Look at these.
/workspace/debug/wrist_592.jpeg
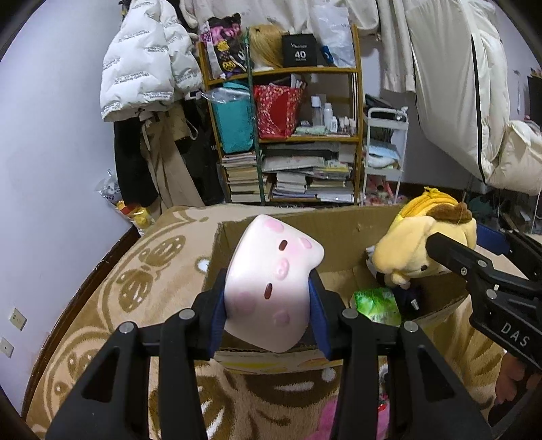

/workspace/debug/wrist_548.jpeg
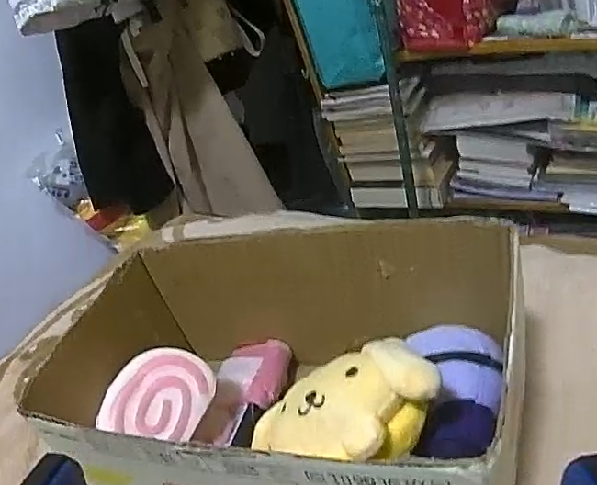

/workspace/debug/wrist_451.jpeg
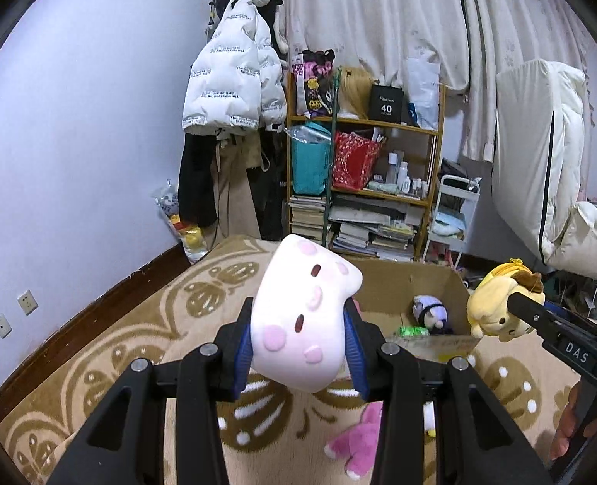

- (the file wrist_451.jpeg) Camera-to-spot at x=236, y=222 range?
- 1184 millimetres or so.
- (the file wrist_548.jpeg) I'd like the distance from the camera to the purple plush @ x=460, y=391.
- 262 millimetres from the camera.
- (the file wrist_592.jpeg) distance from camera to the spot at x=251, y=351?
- I'd say 118 millimetres.
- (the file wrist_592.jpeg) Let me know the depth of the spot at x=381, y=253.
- That's 125 millimetres.
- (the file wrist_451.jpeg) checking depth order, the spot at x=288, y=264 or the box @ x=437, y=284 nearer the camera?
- Closer: the spot at x=288, y=264
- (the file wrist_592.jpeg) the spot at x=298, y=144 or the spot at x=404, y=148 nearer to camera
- The nearer one is the spot at x=404, y=148.
